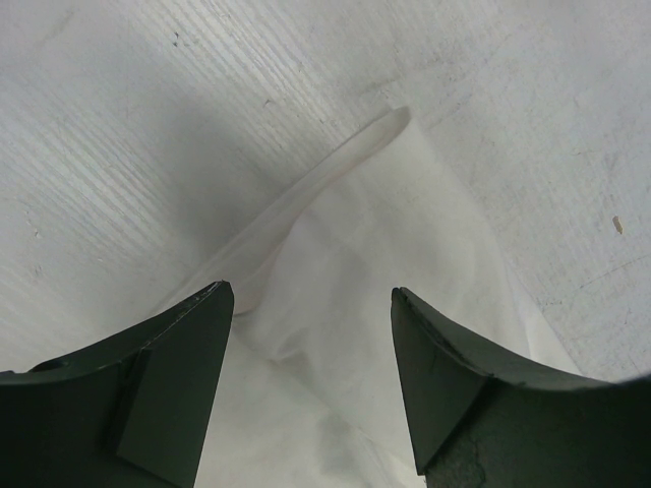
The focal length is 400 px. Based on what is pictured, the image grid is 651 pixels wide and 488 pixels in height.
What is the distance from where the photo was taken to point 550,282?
218 millimetres

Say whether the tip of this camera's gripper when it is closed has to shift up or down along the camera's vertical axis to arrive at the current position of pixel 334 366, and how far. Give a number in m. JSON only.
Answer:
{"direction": "down", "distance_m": 0.042}

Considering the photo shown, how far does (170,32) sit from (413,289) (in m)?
0.15

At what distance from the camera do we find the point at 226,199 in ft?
0.54

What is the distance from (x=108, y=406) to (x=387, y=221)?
139 millimetres

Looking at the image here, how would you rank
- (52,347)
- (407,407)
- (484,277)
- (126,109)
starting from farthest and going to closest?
(484,277) → (52,347) → (126,109) → (407,407)

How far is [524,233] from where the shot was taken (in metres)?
0.20

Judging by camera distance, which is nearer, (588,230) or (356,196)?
(356,196)

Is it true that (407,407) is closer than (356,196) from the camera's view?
Yes

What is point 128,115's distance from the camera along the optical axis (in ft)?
0.48

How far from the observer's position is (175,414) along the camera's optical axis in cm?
9.6

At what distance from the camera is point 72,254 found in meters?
0.16

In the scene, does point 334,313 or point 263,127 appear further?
point 334,313

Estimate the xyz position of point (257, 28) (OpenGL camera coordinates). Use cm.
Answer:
(-2.4, 8.2, -14.8)

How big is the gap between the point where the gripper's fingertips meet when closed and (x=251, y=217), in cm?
4.4

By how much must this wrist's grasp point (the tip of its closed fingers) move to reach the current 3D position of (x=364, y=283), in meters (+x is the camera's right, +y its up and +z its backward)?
(0.025, 0.001, -0.042)

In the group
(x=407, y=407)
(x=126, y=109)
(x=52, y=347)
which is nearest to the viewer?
(x=407, y=407)

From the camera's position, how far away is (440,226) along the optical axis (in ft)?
0.63

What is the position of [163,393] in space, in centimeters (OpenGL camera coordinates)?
(-3.6, -3.3, -8.9)

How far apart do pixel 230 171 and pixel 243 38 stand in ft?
0.16

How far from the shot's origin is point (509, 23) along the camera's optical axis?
0.551ft

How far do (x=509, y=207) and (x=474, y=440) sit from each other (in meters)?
0.15

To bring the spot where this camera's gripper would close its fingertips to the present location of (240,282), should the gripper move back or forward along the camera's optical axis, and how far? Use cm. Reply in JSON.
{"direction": "forward", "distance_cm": 2.8}

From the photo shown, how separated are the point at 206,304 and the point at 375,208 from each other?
9.1 centimetres

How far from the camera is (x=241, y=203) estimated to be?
0.547 feet

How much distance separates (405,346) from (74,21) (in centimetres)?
15.3

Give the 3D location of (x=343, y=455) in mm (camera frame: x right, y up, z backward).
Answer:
(11, -116, -222)
